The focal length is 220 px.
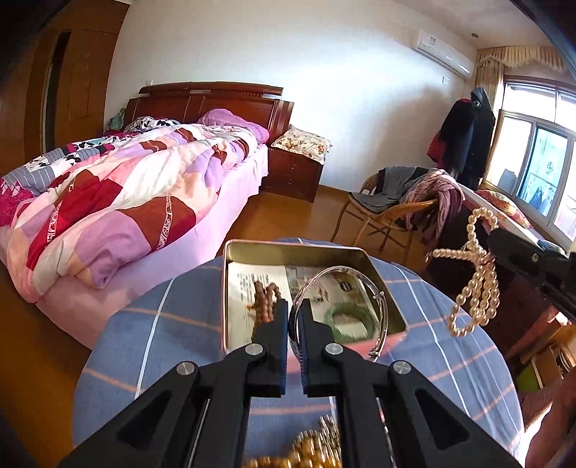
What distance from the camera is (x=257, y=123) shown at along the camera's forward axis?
188.0 centimetres

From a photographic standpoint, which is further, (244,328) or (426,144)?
(426,144)

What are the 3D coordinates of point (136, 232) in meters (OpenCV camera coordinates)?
(-0.340, -0.035, 0.404)

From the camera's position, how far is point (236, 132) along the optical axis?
1.47 metres

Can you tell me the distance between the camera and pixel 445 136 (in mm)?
1568

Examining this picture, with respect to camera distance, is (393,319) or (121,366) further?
(393,319)

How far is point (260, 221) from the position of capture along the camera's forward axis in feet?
5.54

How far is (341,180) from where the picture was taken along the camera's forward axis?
7.884 feet

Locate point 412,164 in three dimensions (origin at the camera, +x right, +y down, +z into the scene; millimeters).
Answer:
(1440, -996, 2203)

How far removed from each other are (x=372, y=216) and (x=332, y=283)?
3.040 ft

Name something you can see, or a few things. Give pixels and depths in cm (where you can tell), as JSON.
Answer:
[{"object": "blue checked tablecloth", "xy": [450, 346], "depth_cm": 24.3}, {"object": "open tin", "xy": [342, 257], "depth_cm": 32.1}, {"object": "silver bangle", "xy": [378, 299]}, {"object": "green bangle", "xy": [347, 322]}, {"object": "brown bead string", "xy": [266, 302]}]

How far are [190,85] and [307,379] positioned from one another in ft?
8.92

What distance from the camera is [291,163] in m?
1.96

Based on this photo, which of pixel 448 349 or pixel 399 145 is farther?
pixel 399 145

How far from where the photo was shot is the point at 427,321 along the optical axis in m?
0.28

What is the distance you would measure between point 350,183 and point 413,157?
856 mm

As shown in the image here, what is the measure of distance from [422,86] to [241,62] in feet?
6.66

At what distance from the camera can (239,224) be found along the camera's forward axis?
1581mm
